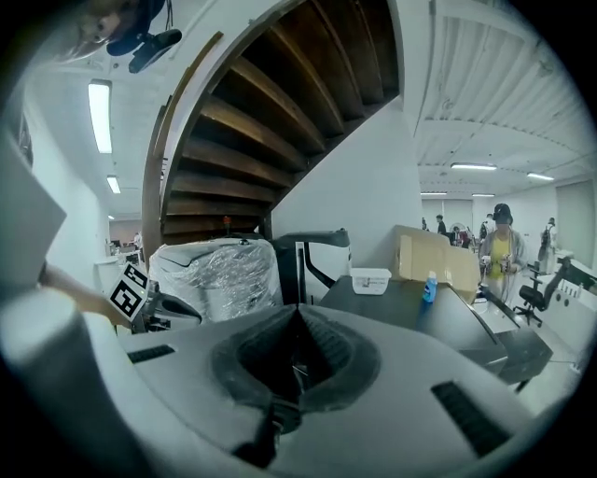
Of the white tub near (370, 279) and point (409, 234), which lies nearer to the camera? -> Should be the white tub near (370, 279).
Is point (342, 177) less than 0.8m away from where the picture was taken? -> No
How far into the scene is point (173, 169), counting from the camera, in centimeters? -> Its depth is about 64.7cm.
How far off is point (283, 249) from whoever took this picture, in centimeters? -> Roughly 114.8cm from the viewpoint.
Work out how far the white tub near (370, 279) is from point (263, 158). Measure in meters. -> The distance is about 1.235m.
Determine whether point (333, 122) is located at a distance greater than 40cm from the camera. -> Yes
